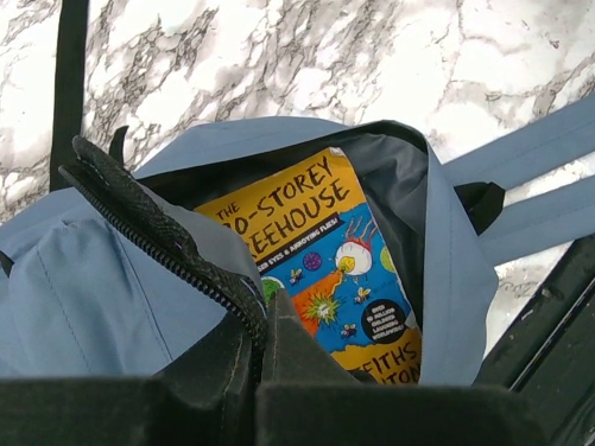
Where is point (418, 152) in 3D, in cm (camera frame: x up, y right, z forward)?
(5.3, 9.2, 35.6)

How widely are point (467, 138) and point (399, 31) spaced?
0.373 feet

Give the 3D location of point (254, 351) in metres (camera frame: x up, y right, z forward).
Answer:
(-0.026, -0.009, 0.093)

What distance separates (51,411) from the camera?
0.03m

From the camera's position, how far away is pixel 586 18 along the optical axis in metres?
0.41

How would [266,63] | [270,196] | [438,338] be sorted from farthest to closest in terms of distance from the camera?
1. [266,63]
2. [270,196]
3. [438,338]

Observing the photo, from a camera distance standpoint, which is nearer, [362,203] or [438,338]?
[438,338]

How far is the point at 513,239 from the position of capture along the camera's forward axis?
38.5 centimetres

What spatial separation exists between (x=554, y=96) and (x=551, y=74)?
2.0 centimetres

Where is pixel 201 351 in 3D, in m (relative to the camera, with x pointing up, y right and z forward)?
(-0.026, -0.019, 0.091)

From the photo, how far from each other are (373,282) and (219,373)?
0.27 meters

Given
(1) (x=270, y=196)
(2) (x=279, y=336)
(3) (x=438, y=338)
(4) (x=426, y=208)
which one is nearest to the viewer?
(2) (x=279, y=336)

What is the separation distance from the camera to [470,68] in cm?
41.0

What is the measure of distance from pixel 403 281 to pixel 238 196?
144 mm

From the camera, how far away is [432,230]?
0.31m

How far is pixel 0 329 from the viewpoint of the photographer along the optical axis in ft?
1.03

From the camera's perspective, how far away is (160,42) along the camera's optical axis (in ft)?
1.45

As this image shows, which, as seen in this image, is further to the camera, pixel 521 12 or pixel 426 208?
pixel 521 12

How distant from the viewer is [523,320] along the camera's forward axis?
1.258 ft

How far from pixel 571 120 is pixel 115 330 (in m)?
0.40

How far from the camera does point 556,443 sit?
0.36 m

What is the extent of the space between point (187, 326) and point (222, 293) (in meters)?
0.21

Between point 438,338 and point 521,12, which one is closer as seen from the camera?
point 438,338
